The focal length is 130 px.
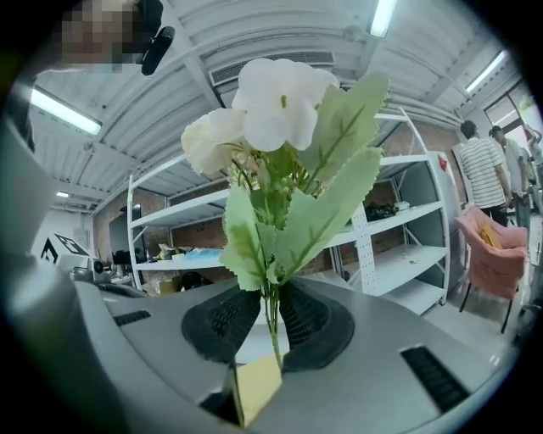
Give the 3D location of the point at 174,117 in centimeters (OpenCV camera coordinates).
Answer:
(-136.7, -135.8, 126.3)

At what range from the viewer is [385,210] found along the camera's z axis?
0.812 m

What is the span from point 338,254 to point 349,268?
0.182 meters

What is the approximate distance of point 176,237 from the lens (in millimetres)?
1500

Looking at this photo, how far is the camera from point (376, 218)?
2.755 feet

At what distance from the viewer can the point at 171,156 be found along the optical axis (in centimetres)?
158.7

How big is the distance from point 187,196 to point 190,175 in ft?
1.524

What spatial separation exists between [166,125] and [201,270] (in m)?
2.130

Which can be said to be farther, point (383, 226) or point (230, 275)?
point (230, 275)

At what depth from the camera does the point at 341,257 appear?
4.138 ft

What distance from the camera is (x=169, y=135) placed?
1.523 metres

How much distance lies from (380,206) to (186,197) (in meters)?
2.160

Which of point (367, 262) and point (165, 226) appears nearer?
point (367, 262)

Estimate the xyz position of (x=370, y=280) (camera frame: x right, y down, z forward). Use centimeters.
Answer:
(60.6, 40.6, 63.2)

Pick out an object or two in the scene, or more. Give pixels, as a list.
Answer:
- blooms (277,106)

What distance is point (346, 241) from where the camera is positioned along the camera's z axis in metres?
0.680

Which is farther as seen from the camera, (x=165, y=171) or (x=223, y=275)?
(x=223, y=275)

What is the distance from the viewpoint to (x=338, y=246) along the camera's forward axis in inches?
48.12
